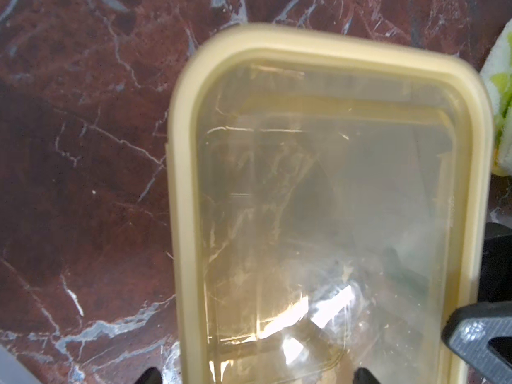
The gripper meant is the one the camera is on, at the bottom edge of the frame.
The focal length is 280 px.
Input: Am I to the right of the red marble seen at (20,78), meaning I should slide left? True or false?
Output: True.
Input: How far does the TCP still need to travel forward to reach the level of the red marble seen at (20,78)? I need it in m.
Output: 0.063 m.
